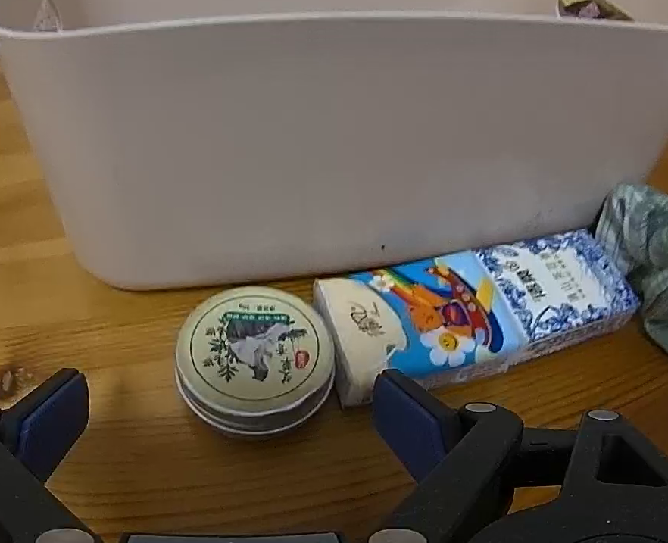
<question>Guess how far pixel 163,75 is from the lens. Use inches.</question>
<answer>~5.3 inches.</answer>
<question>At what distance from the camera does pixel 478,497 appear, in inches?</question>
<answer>~3.0 inches.</answer>
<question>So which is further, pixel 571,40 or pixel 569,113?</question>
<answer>Pixel 569,113.</answer>
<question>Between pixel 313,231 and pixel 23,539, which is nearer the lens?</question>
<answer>Pixel 23,539.</answer>
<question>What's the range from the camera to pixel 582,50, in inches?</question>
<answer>~6.3 inches.</answer>
